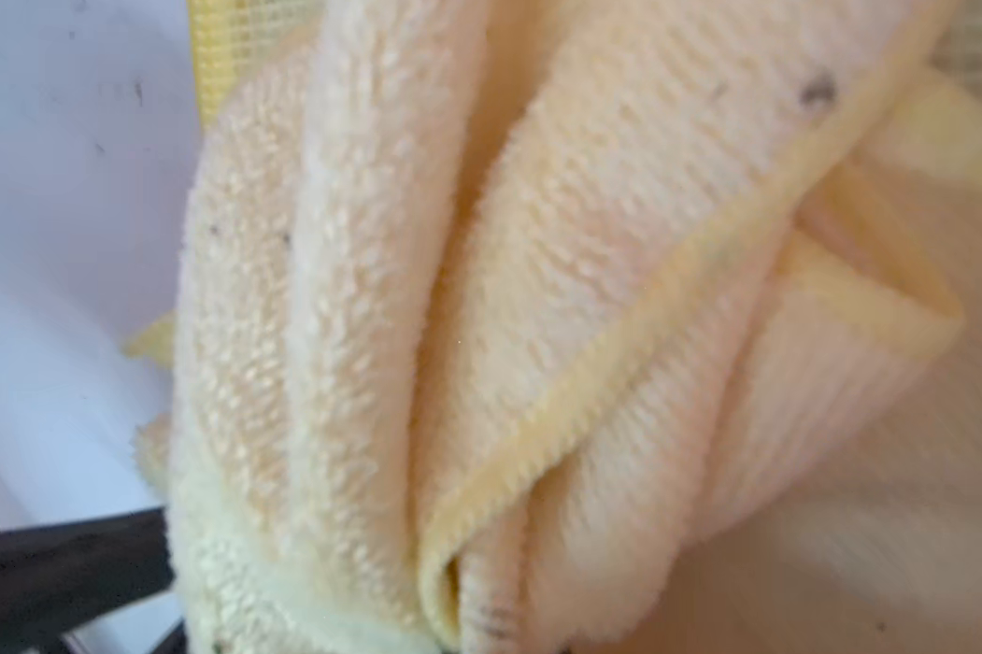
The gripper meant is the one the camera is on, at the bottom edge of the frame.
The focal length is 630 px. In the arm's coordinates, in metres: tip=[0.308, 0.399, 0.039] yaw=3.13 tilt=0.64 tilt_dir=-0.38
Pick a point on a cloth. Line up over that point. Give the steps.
Cloth: pixel (619, 114)
Spot straight below the gripper: (613, 574)
Gap right in the image ≈ 0.014 m
Gap up in the image ≈ 0.073 m
Image right, in the arm's axes = (cos(yaw), sin(yaw)) = (cos(3.13), sin(3.13)) = (-1.000, 0.012)
Image up, in the arm's axes = (-sin(yaw), cos(yaw)) = (-0.012, -1.000)
Move = gap right * image right + gap up * image up = 0.014 * (-1.000, 0.012) + 0.073 * (-0.012, -1.000) = (-0.015, -0.073) m
Goal = tip + move = (0.308, 0.399) + (-0.015, -0.073) = (0.293, 0.326) m
Length of the move = sqrt((-0.015)^2 + (-0.073)^2) = 0.075 m
Lined up before moving (within 0.02 m)? 0.075 >= 0.02, so no
